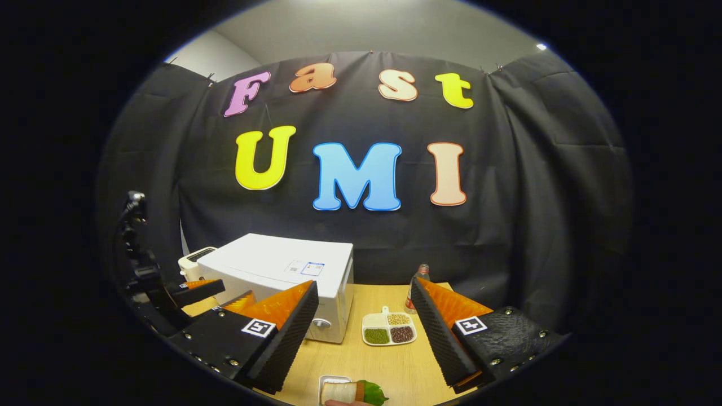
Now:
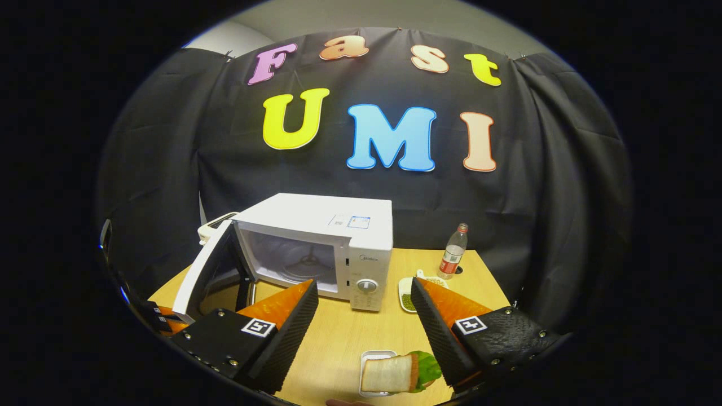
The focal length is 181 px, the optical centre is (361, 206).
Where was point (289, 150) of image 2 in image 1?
[258, 191]
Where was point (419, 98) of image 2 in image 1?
[385, 132]
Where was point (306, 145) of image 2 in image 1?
[273, 186]
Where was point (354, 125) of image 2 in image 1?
[319, 166]
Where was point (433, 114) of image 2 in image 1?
[398, 150]
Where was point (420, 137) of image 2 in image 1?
[385, 176]
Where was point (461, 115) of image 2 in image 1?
[428, 147]
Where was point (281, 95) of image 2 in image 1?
[252, 131]
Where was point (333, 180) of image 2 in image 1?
[301, 221]
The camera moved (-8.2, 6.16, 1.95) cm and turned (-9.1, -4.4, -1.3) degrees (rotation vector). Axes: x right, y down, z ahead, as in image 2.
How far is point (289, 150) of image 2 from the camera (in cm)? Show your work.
Match in image 1: (258, 191)
Lens distortion: too large to triangulate
Depth by eye ≈ 67.2 cm
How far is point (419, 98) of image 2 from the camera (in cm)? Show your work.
Match in image 1: (385, 132)
Lens distortion: too large to triangulate
Depth by eye ≈ 56.4 cm
